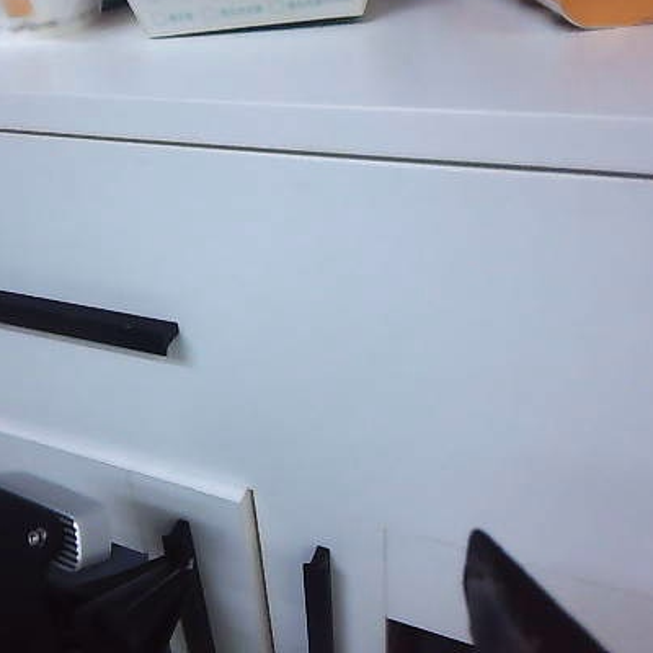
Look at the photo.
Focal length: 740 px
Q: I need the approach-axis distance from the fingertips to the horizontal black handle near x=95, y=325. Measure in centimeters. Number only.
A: 21.4
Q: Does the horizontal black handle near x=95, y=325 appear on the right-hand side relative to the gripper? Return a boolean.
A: False
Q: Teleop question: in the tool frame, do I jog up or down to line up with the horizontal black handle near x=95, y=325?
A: down
